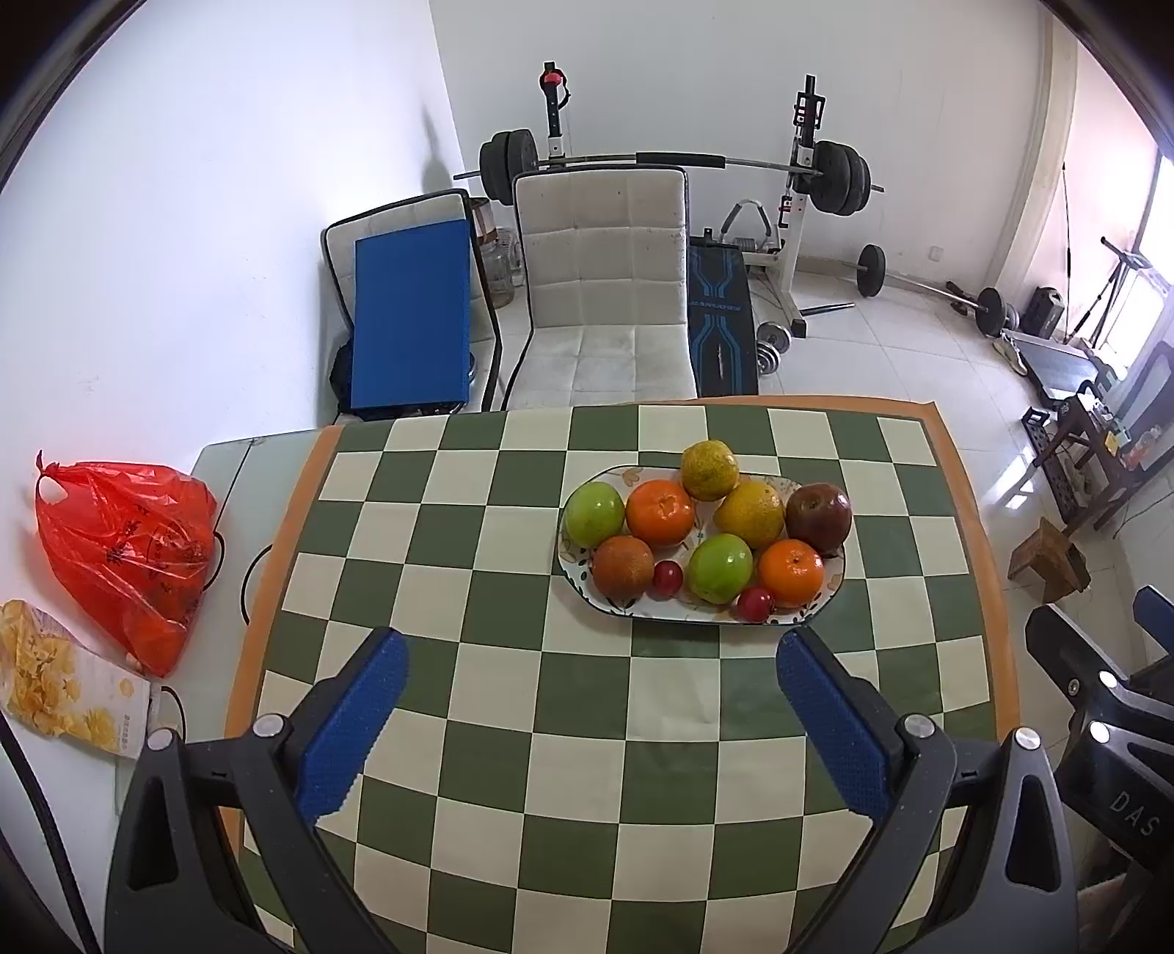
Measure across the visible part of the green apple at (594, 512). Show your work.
True span ≈ 6.0 cm
Endpoints: (563, 531), (620, 497)
Apparent span = √((620 − 563)² + (531 − 497)²) = 66 px
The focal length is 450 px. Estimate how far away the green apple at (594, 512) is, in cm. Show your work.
Depth = focal length × true span ÷ apparent span = 450 × 6.0 ÷ 66 = 40.9 cm
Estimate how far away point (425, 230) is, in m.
0.854
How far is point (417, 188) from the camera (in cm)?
131.3
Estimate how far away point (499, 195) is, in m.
1.399
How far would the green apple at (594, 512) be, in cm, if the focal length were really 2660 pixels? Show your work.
Depth = focal length × true span ÷ apparent span = 2660 × 6.0 ÷ 66 = 241.8 cm
